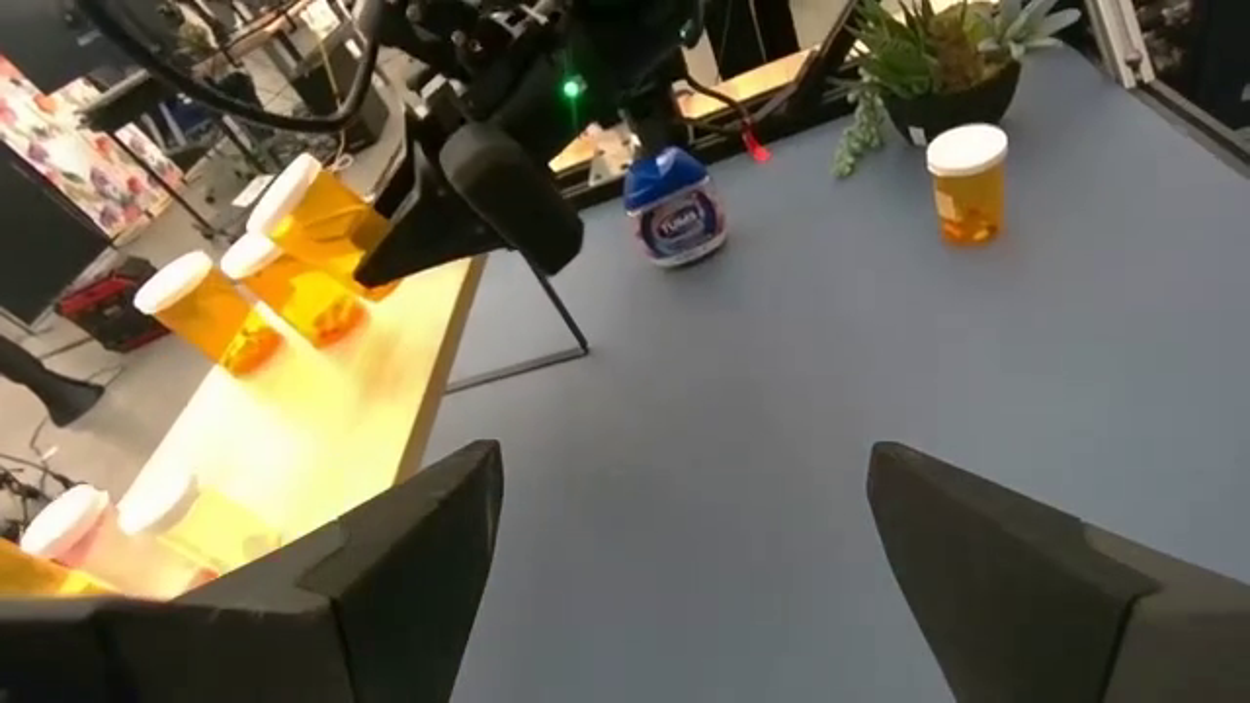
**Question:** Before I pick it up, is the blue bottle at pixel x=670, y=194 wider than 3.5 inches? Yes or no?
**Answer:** no

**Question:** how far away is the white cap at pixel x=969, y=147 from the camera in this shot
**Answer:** ~15.6 inches

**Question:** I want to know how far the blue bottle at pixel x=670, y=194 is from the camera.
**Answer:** ~19.4 inches

